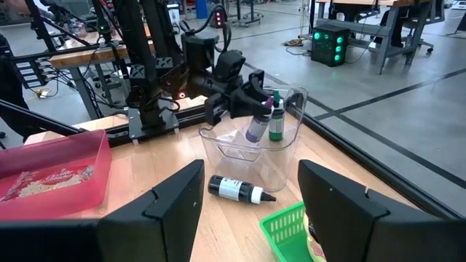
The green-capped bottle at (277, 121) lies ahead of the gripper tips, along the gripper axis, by 15.1 inches.
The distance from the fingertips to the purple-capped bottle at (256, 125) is 14.9 inches.
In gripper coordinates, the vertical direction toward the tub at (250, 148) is down.
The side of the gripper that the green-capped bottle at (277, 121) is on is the right.
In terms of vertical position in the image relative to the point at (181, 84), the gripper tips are further down.
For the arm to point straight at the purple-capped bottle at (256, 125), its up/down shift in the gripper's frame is 4.2 inches down.
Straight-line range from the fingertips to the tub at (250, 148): 10.9 inches.
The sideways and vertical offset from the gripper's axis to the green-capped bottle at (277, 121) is 3.3 inches right and 4.2 inches down.
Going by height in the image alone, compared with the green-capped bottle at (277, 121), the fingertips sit lower.
